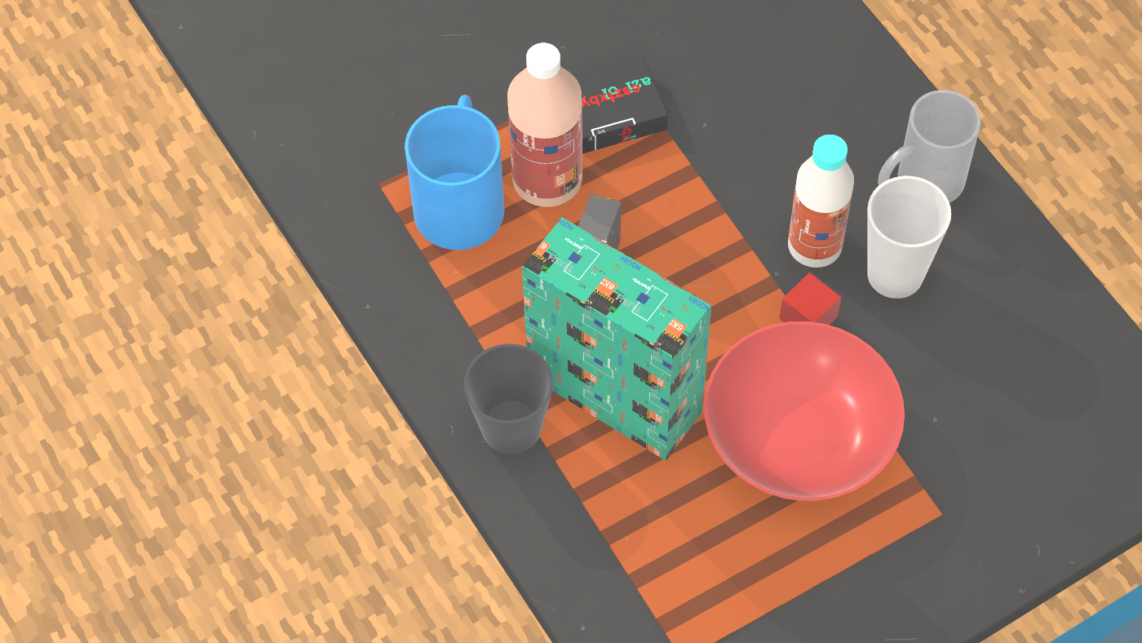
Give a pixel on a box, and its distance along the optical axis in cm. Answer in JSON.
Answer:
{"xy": [617, 337], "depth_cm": 198.0}

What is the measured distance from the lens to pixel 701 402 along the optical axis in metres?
2.121

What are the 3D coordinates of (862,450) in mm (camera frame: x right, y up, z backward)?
(261, -116, -2109)

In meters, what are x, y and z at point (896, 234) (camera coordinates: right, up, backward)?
(0.303, 0.081, -2.199)

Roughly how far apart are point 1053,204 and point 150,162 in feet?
4.120

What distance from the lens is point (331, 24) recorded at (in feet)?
7.731

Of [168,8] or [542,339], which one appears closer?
[542,339]

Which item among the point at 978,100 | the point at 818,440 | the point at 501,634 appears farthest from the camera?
the point at 978,100

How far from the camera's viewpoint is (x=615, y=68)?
7.518 feet

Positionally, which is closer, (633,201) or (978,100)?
(633,201)

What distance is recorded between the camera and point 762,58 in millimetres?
2332

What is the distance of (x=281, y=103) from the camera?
91.01 inches

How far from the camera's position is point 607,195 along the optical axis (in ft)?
7.398

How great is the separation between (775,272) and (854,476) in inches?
9.15

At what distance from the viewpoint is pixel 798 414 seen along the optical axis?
7.010ft

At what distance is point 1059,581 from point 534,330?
0.509 metres

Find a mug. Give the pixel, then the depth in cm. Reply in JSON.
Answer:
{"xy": [938, 142], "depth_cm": 226.2}

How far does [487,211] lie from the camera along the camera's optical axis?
2189 mm

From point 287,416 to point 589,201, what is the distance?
1.042 m
